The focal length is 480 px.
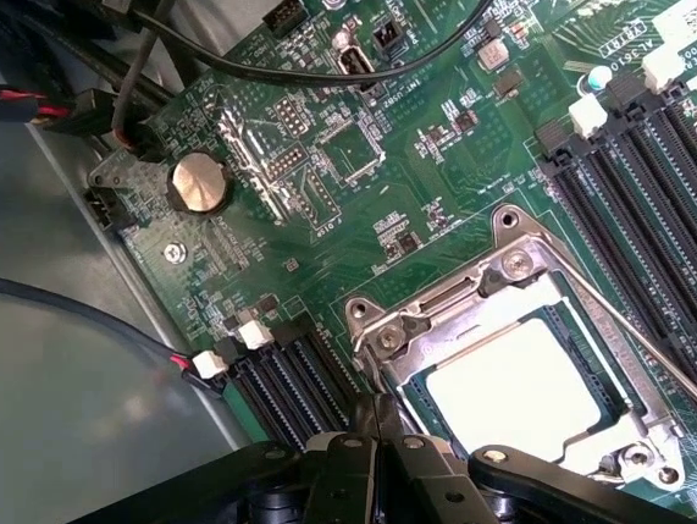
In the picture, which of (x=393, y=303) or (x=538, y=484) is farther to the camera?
(x=393, y=303)

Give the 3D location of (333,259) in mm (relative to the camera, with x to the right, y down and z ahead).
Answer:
(-5, -1, 163)

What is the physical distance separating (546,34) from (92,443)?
17.1 cm

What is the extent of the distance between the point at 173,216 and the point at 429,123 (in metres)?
0.094

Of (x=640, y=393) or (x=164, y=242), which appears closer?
(x=640, y=393)

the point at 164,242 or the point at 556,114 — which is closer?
the point at 556,114

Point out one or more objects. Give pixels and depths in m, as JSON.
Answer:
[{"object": "round silver coin battery", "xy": [200, 182], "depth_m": 0.163}, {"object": "square metal-framed socket", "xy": [416, 323], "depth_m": 0.155}, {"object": "cpu", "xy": [520, 390], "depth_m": 0.148}]

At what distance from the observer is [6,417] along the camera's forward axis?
0.107 metres

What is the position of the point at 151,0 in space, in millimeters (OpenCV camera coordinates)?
(-73, -97, 179)

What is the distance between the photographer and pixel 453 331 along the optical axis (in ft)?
0.497

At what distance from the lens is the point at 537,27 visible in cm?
14.3

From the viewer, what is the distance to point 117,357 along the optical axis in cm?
14.8

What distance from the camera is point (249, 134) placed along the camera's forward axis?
0.536ft

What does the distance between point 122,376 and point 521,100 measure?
0.483 ft

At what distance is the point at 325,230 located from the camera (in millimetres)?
162

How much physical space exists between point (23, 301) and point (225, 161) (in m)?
0.075

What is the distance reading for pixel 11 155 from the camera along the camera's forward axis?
154 millimetres

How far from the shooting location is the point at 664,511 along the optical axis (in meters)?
0.082
